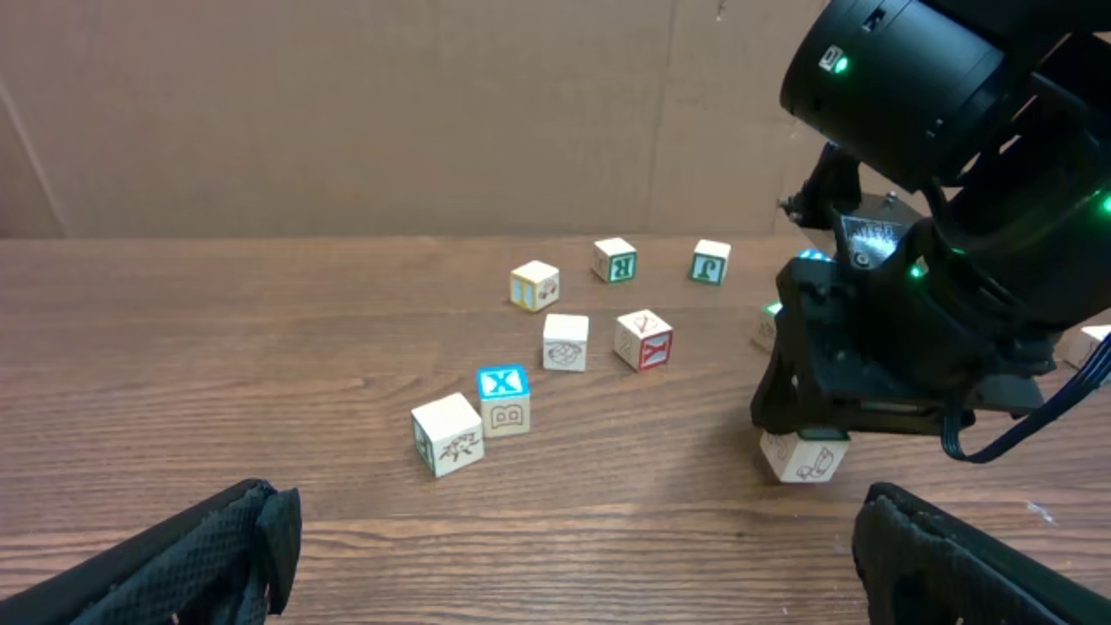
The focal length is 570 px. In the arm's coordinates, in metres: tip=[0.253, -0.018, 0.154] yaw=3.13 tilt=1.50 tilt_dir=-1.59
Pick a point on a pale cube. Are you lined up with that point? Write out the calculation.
Pale cube: at (565, 327)
Spot straight below the gripper: below the picture
Offset right in the picture: about 0.013 m
Offset up in the picture: about 0.276 m
Picture right, in the arm's axes = (cos(yaw), sin(yaw)) = (cos(3.13), sin(3.13)) = (-1.000, 0.012)
Picture up, in the arm's axes = (-sin(yaw), cos(yaw)) = (-0.012, -1.000)
Move = offset right * picture right + offset up * picture up = 0.013 * (-1.000, 0.012) + 0.276 * (-0.012, -1.000) = (-0.016, -0.276) m
Target = tip + move = (0.253, -0.018) + (-0.016, -0.276) = (0.237, -0.294) m
Distance to move = sqrt((-0.016)^2 + (-0.276)^2) = 0.276 m
Lined up (within 0.02 m)? 0.276 >= 0.02, so no
